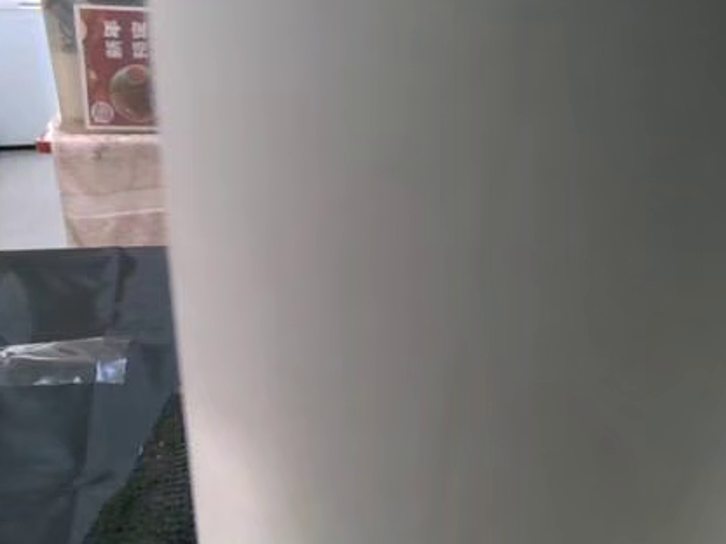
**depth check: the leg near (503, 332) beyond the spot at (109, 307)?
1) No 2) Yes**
1)

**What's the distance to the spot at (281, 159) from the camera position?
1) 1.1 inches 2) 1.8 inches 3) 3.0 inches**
2)

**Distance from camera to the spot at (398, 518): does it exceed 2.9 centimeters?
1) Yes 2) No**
1)

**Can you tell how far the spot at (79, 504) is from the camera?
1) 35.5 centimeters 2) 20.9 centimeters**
1)

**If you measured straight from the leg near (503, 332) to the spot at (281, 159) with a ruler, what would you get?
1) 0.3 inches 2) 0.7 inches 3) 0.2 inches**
2)

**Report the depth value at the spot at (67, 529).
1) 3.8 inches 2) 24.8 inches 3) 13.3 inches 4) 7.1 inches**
3)

